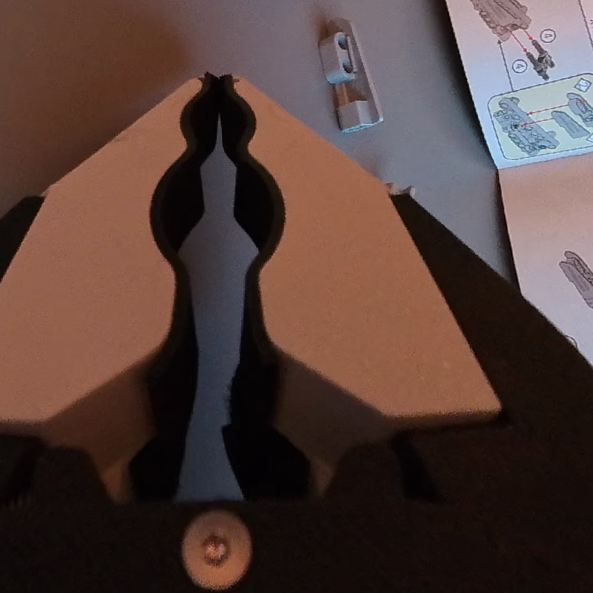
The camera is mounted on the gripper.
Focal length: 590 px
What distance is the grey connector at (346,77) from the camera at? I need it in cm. 18.1 centimeters
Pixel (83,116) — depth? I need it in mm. 125 millimeters
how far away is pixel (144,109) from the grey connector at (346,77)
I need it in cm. 7.4 centimeters
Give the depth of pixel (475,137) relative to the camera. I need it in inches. 9.6 inches
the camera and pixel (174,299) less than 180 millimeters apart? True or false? true
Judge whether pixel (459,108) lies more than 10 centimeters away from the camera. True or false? true
